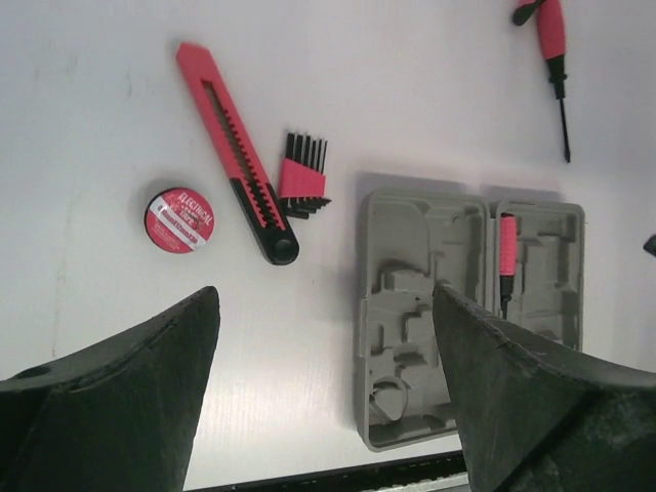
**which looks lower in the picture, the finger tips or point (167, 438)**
point (167, 438)

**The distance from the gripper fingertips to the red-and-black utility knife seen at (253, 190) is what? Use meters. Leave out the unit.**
0.146

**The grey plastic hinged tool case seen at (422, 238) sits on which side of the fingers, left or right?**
right

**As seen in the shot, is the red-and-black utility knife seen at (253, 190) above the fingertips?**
yes

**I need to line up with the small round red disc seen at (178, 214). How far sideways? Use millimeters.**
95 to the left

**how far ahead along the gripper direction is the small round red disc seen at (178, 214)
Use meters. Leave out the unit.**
0.098

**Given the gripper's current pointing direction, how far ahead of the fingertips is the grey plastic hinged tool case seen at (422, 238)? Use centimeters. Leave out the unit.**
14.1

